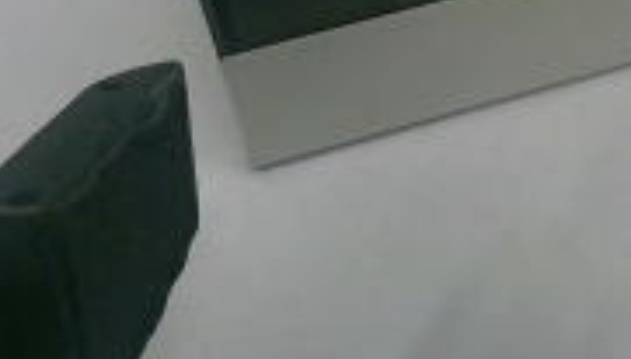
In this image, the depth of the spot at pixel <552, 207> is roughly 15.4 centimetres.
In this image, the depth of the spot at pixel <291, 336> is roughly 14.8 centimetres.
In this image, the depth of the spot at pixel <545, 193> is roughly 15.6 centimetres.
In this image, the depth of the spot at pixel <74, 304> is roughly 7.8 centimetres.
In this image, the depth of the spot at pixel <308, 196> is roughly 16.6 centimetres.
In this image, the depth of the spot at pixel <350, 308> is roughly 14.9 centimetres.
